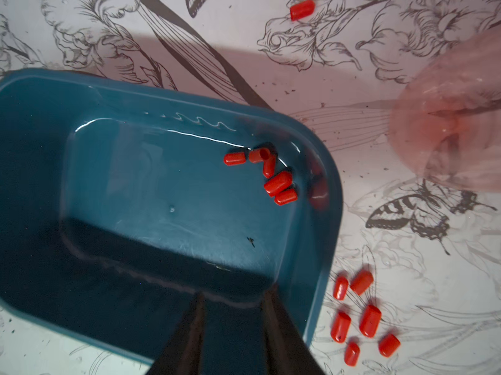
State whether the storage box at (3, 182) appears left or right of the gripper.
Left, no doubt.
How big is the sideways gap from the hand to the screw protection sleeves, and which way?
My estimate is 35 mm right.
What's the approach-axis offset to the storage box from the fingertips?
Roughly 84 mm ahead of the tips.
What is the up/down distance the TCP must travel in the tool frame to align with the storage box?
The storage box is 15 mm up.
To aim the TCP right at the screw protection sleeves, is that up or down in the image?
I'd say up.
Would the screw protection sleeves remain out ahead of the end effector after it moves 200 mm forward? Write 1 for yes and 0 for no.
0
